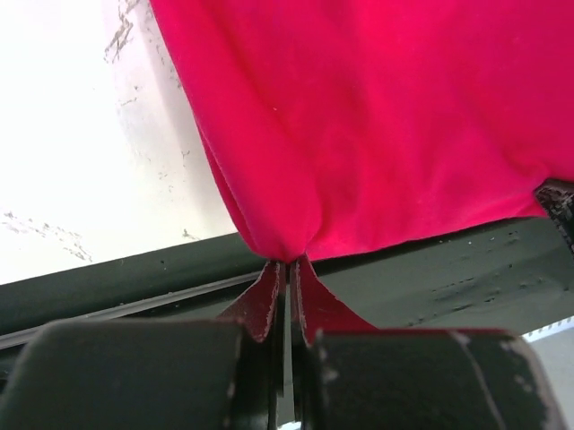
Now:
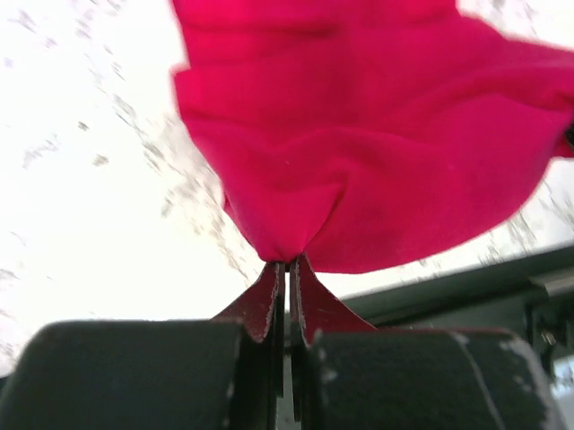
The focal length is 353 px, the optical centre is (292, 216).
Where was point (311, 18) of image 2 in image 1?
out of view
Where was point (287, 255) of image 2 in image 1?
on the gripper
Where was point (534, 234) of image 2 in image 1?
out of view
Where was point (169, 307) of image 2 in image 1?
[140, 208]
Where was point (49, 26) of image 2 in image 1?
out of view
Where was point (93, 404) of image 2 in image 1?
on the gripper
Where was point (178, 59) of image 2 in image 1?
out of view
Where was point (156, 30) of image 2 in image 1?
out of view
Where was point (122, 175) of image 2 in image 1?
out of view
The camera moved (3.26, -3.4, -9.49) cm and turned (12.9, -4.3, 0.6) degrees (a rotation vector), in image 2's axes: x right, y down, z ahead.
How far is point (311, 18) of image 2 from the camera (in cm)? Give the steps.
Match in image 1: out of view, so can't triangulate
Depth ≈ 24.7 cm
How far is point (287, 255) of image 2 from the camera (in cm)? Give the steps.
Match in image 1: it moves with the camera, so can't triangulate
Depth ≈ 14.0 cm
